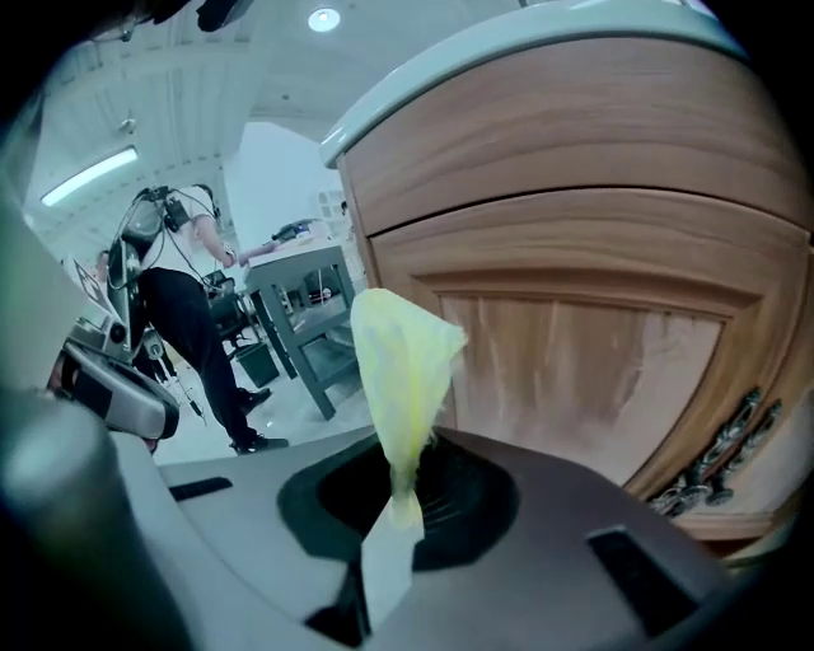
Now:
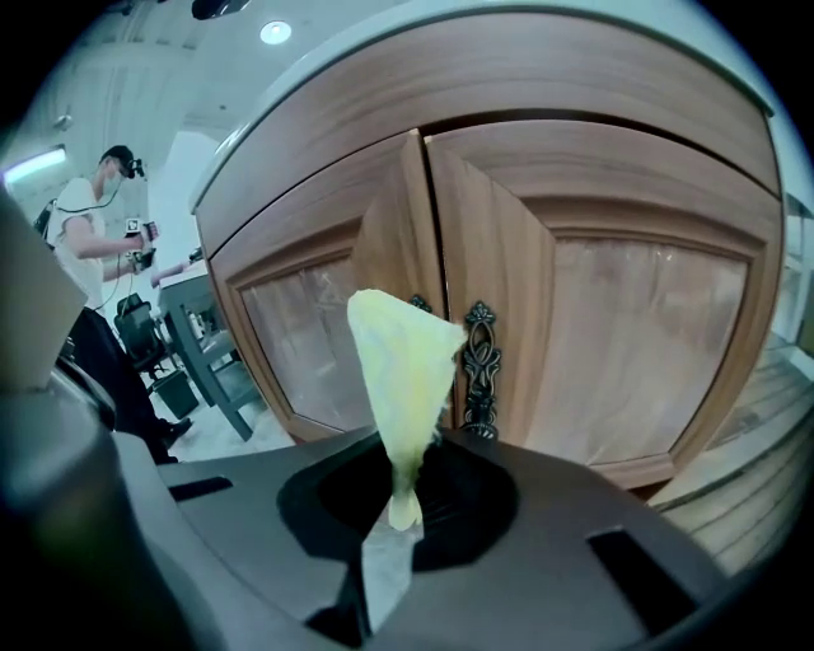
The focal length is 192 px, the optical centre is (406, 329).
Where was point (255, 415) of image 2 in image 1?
[340, 396]
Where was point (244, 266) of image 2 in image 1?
[500, 265]
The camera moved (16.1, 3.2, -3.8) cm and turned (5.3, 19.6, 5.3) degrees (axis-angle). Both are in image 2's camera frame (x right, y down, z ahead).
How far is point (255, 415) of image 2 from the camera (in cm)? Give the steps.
Match in image 1: (340, 396)
Lens distortion: too large to triangulate
Depth by eye ≈ 85.3 cm
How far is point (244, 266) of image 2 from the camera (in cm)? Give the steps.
Match in image 1: (500, 265)
Lens distortion: too large to triangulate
Depth by eye ≈ 14.3 cm
